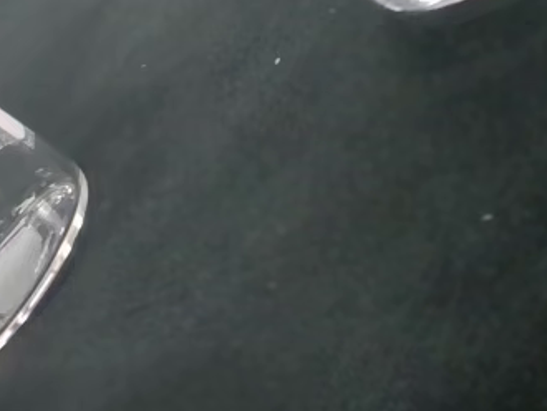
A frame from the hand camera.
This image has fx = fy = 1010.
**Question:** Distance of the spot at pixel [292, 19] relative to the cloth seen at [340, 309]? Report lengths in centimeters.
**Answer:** 9 centimeters

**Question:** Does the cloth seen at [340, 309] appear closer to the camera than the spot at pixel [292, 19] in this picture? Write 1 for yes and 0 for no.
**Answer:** 1

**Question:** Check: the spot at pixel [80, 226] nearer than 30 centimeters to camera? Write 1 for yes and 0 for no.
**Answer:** 1

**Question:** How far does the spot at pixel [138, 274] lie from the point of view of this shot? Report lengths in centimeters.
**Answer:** 20 centimeters

